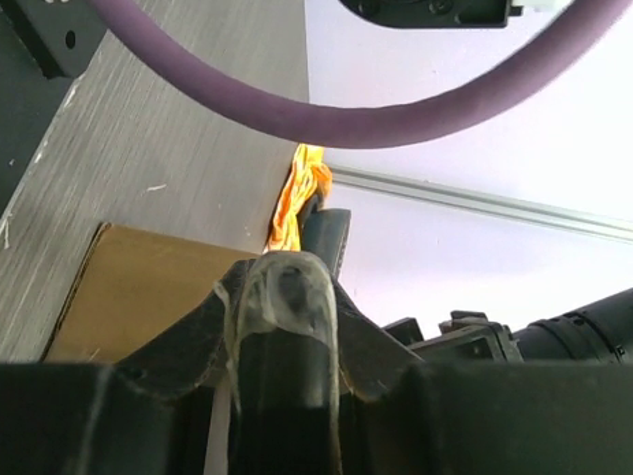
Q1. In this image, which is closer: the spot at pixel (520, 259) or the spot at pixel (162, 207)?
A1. The spot at pixel (162, 207)

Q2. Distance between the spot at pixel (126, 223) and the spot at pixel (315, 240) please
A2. Around 47.1 cm

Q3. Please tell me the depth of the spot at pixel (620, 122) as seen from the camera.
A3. Around 73.1 cm

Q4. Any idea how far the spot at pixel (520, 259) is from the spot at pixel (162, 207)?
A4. Around 79.1 cm

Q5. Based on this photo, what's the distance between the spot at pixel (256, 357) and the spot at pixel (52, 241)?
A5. Around 16.9 cm

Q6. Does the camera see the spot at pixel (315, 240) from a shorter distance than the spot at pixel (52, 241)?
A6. No

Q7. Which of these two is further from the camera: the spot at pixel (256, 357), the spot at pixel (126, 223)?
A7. The spot at pixel (126, 223)

